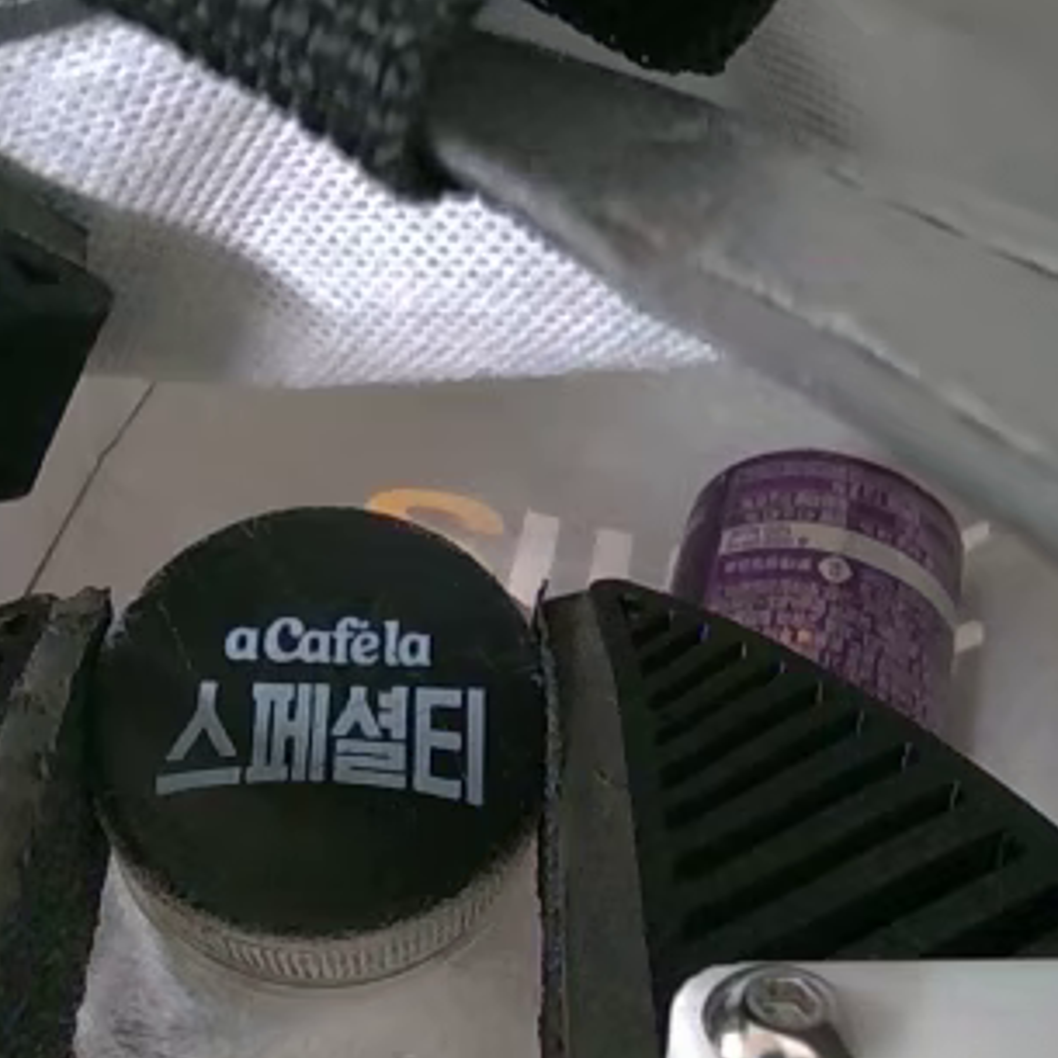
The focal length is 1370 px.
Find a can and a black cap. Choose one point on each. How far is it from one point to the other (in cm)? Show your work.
Can: at (879, 567), depth ≈ 24.1 cm
Black cap: at (324, 681), depth ≈ 10.8 cm
Gap in the image plane ≈ 8.9 cm
Depth gap = 24.1 − 10.8 = 13.3 cm
Straight-line distance = √(gap in the image plane² + depth gap²) = √(8.9² + 13.3²) = 16.0 cm
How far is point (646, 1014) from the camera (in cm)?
7.2
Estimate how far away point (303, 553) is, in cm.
11.4
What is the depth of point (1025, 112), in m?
0.360
